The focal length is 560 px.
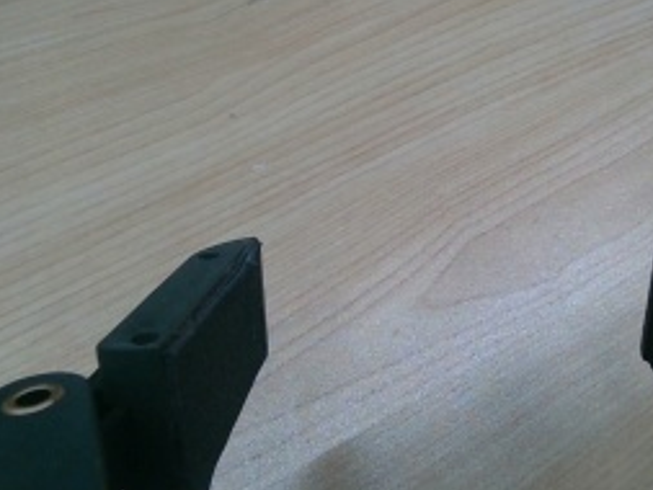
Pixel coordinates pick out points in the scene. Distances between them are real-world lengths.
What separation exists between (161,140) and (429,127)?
9.0cm

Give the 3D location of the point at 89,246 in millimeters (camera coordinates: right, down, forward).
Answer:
(-67, 0, 170)

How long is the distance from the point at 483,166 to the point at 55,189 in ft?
0.44

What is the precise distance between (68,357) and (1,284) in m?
0.04

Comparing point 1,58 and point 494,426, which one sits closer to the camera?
point 494,426

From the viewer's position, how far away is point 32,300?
0.16 m

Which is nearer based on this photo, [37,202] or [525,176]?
[525,176]

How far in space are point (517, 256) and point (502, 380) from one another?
0.04 metres

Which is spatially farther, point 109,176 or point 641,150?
point 109,176

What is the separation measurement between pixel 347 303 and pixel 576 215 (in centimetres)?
6.8

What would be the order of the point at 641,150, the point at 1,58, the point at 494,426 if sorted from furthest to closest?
the point at 1,58
the point at 641,150
the point at 494,426

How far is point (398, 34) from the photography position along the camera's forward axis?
0.22m

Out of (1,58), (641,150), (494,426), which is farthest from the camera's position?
(1,58)

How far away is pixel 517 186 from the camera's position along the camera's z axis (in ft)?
0.52

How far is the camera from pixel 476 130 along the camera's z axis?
0.575ft

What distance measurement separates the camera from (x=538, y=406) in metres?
0.12

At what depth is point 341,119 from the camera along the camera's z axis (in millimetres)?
189

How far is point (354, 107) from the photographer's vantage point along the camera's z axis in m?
0.19

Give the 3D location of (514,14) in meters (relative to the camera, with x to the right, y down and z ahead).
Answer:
(0.076, -0.093, 0.215)

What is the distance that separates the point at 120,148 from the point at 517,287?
139 millimetres

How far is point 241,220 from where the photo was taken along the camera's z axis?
16.7 cm

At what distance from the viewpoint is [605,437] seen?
0.11m

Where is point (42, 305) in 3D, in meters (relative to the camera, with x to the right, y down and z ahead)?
(-0.074, 0.016, 0.159)
